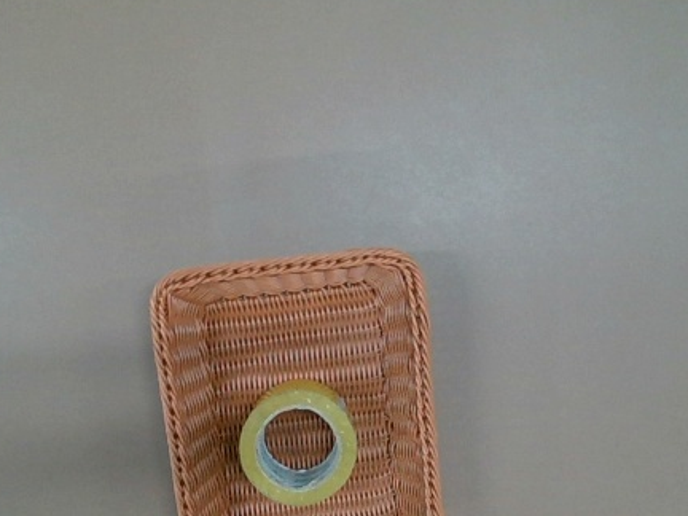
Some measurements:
Width-wise, the tape at (309, 486) comes in at 108 mm.
The straight-line distance between the basket at (338, 319) and the tape at (309, 486) is 162 mm.
